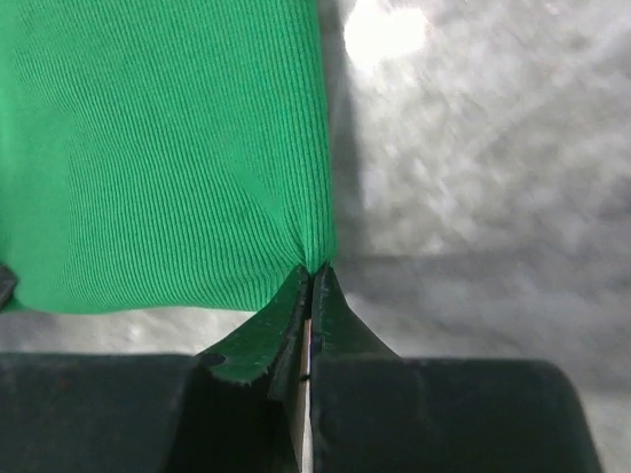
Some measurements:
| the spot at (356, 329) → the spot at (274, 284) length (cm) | 6.5 |
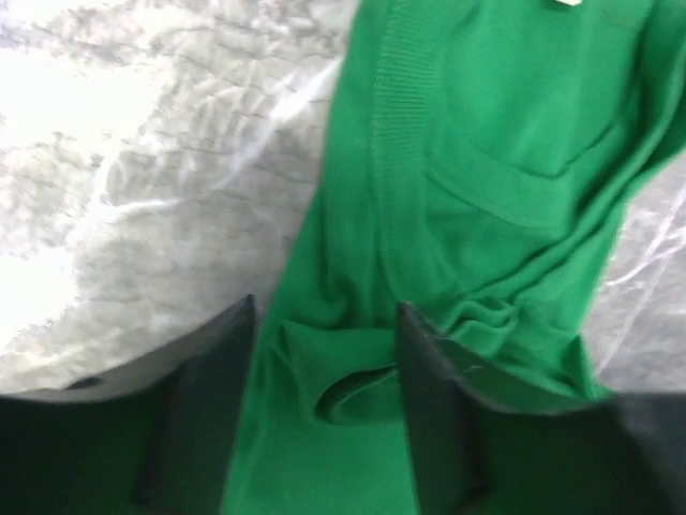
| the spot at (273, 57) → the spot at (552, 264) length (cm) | 16.5 |
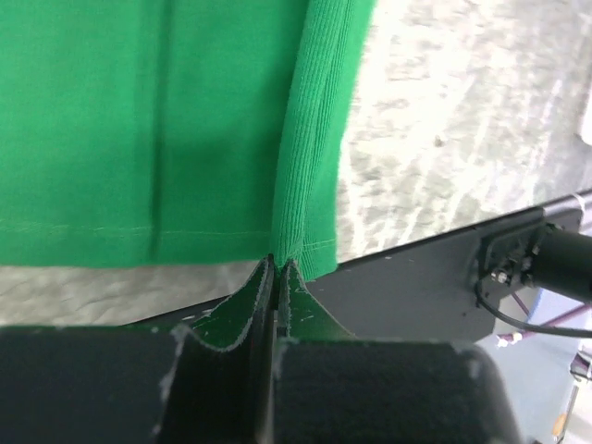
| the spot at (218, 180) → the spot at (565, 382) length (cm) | 71.9 |
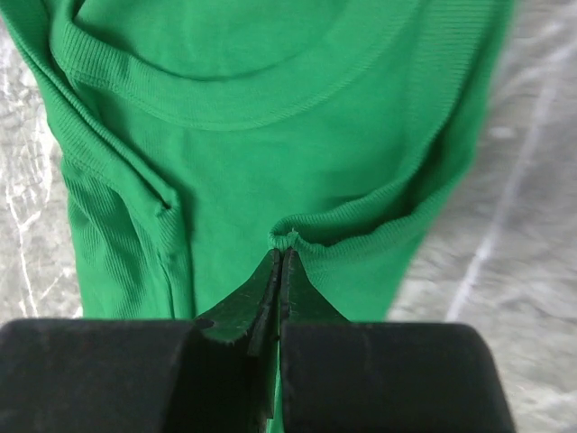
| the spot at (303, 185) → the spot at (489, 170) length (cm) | 8.5 |
